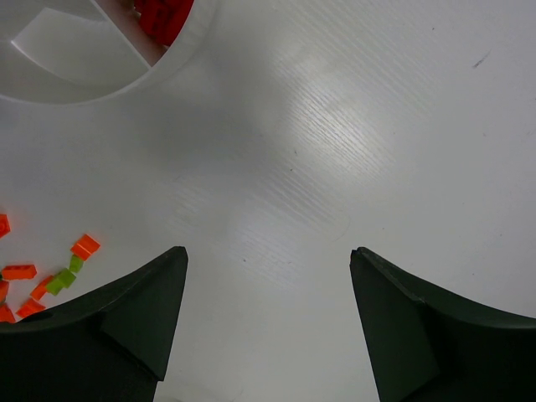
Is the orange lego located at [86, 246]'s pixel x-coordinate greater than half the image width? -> no
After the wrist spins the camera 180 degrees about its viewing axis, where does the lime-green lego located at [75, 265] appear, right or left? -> right
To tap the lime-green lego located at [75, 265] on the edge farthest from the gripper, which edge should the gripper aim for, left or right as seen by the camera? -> left
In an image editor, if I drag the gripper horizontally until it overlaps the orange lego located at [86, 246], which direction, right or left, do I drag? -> left
